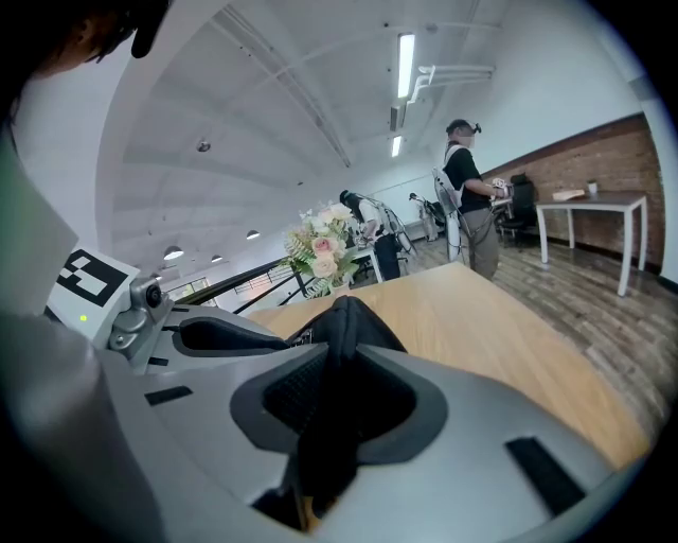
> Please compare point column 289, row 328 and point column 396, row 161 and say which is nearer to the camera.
point column 289, row 328
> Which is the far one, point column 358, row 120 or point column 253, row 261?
point column 253, row 261
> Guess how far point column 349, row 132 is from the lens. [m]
3.30
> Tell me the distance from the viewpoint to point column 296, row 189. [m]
5.65
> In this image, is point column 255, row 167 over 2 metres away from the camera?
yes
